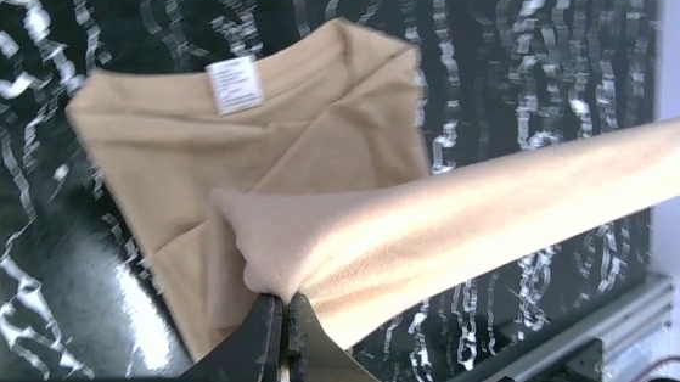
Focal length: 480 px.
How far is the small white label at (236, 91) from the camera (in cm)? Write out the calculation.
True size: about 3.2 cm
Edges: (229, 59), (241, 110)
Size in the image = sqrt((241 - 229)^2 + (110 - 59)^2) = 52 px
Depth = focal length * true size / size in the image = 480 * 3.2 / 52 = 29.5 cm
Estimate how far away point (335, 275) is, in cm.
15.8
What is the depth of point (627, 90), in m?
0.553
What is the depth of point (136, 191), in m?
0.277
